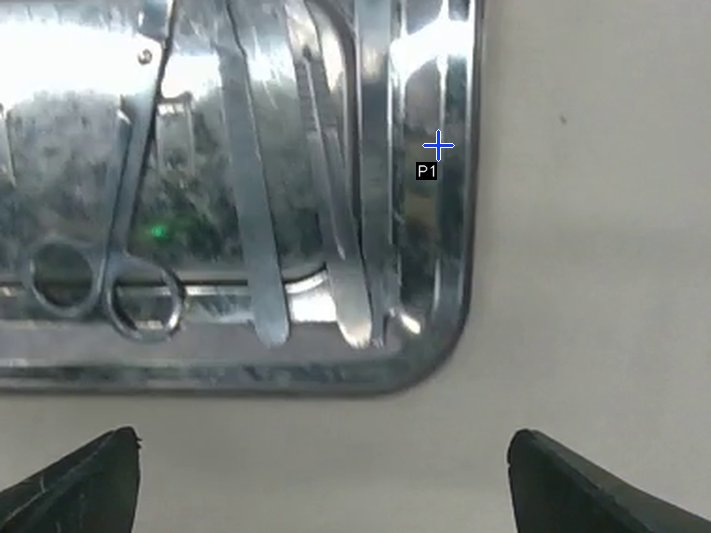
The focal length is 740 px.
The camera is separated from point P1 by 22.3 cm.
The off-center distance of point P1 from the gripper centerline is 3.4 cm to the right.
